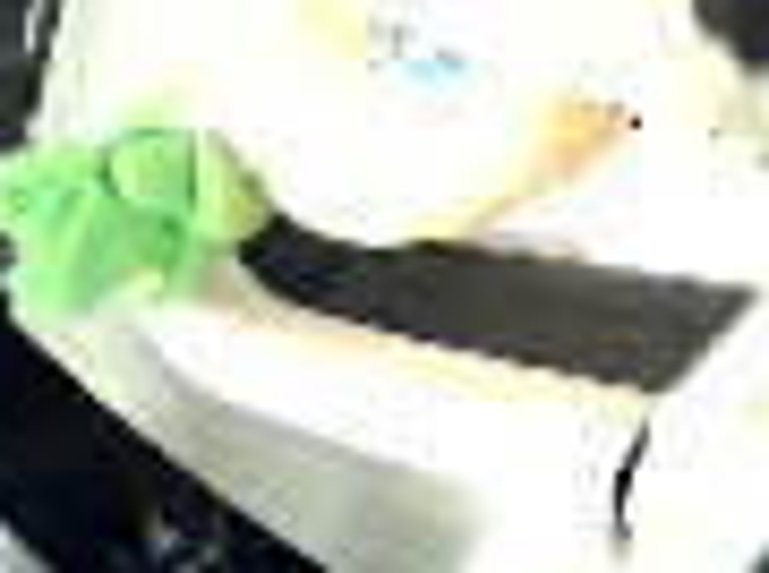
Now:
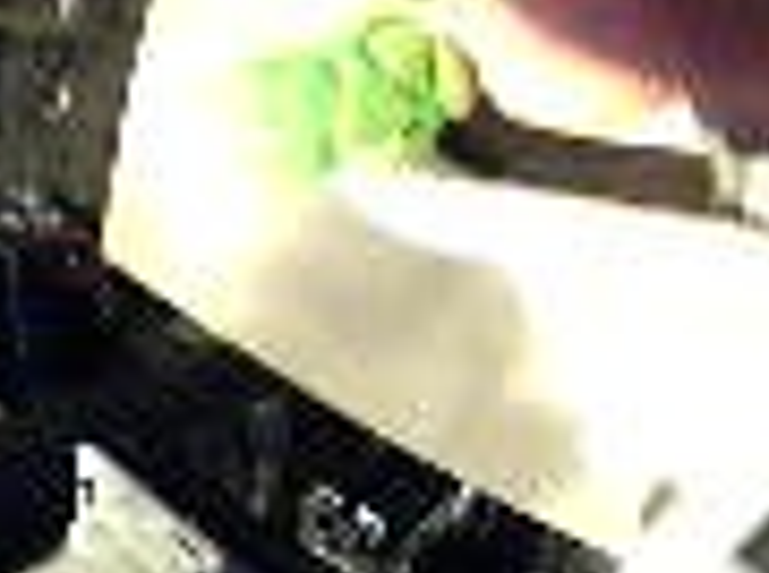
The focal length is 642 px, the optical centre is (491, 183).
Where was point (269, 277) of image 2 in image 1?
[157, 357]
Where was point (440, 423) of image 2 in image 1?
[323, 528]
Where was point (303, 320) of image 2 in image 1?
[190, 405]
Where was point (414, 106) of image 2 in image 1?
[167, 239]
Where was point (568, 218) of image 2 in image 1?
[348, 378]
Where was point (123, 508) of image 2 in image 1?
out of view
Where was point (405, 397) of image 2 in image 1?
[291, 494]
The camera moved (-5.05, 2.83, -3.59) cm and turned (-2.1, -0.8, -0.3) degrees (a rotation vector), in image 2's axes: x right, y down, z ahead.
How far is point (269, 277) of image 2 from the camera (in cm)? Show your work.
In image 1: (157, 357)
Lens distortion: too large to triangulate
Estimated depth ≈ 37.3 cm
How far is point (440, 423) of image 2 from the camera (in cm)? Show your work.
In image 1: (323, 528)
Lens distortion: too large to triangulate
Estimated depth ≈ 33.3 cm
